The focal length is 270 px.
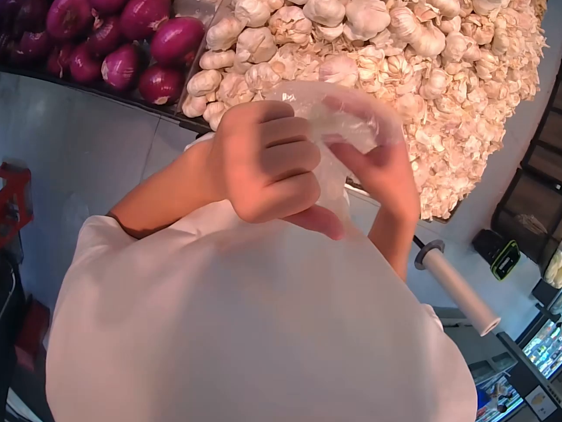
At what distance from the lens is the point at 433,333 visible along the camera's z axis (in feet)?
0.743

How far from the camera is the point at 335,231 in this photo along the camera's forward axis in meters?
0.183

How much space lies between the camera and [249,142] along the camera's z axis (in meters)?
0.169

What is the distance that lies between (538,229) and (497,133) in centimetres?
197.7

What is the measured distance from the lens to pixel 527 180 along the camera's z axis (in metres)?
1.743

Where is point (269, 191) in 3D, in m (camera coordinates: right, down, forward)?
(-0.007, -0.012, 0.170)

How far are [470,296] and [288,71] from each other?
65.7 centimetres

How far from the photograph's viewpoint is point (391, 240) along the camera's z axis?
336 millimetres

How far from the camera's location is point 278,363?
16.1 centimetres

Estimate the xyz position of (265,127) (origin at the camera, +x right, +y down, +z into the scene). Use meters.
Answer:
(-0.011, -0.055, 0.173)

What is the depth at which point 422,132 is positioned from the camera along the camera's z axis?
17.59 inches

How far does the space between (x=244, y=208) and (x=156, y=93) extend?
1.135ft

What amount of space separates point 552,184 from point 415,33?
2.552 metres

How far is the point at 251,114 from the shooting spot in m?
0.172

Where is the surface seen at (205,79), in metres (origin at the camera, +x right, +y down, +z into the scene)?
(-0.128, -0.206, 0.378)

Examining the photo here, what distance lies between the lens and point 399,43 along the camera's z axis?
1.069ft

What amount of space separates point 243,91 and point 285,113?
25.8 cm
